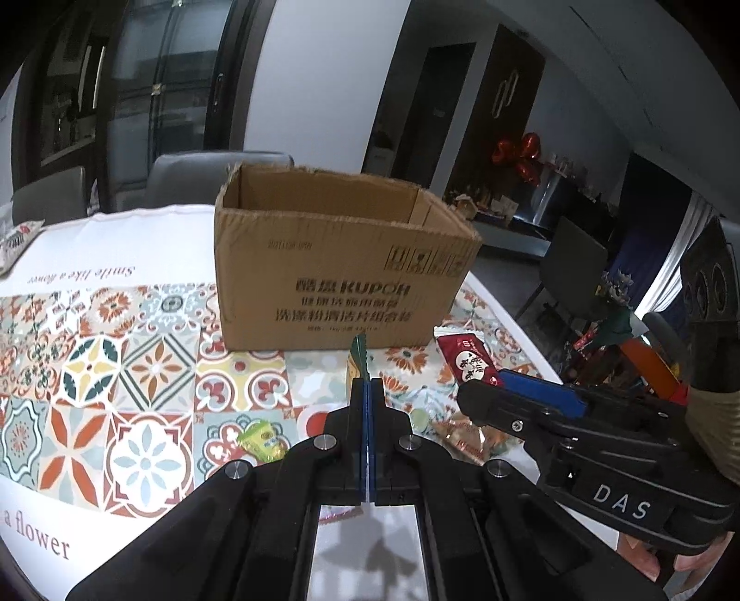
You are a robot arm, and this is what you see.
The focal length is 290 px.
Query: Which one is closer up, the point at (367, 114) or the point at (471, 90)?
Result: the point at (367, 114)
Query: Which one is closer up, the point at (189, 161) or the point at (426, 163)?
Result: the point at (189, 161)
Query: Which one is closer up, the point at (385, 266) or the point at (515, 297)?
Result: the point at (385, 266)
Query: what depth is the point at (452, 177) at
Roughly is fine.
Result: 7 ft
